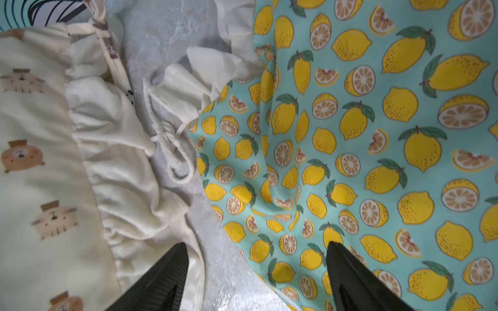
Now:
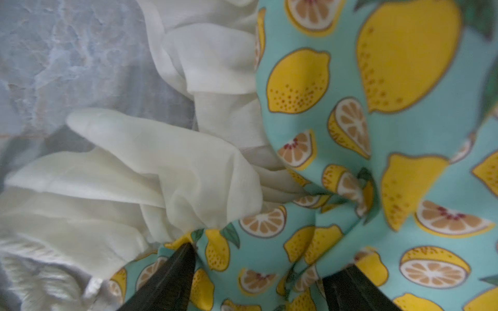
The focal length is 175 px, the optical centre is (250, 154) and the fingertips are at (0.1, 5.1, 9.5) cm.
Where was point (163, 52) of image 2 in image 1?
[223, 25]
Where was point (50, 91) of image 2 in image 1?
[174, 45]
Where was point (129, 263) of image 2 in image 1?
[192, 120]
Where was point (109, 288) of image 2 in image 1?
[185, 132]
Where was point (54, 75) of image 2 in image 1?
[176, 38]
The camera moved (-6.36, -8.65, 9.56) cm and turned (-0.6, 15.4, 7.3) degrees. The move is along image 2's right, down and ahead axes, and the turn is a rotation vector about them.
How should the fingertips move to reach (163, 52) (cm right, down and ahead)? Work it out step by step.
Match in image 1: (223, 25)
Lens distortion: small, but non-square pixels can throw off triangulation
Depth by eye ~ 9.4 cm
Right of the camera ~ -4.7 cm
Down from the camera ~ -5.2 cm
Offset = (right, down, depth) - fingertips = (-4.7, -5.2, 9.4) - (0.1, 5.1, 9.5) = (-4.8, -10.3, -0.1) cm
Between the fingers? no
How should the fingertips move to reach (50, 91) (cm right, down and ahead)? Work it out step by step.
Match in image 1: (174, 45)
Lens distortion: small, but non-square pixels can throw off triangulation
Depth by eye ~ 10.3 cm
Right of the camera ~ -11.8 cm
Down from the camera ~ -3.5 cm
Offset = (right, down, depth) - fingertips = (-11.8, -3.5, 10.3) - (0.1, 5.1, 9.5) = (-11.9, -8.6, 0.8) cm
Between the fingers? no
